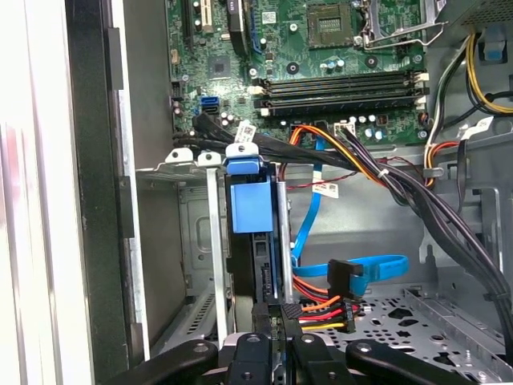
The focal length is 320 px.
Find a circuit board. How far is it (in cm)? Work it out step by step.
Position in the image: (309, 35)
Edges: (170, 72), (393, 72)
Span in the image = 393 - 170 = 223 px
Physical span: about 21.3 cm
Distance = focal length * physical span / span in the image = 320 * 21.3 / 223 = 30.6 cm
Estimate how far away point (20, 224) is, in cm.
34.2
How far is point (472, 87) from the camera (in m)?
0.27
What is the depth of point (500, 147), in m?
0.21
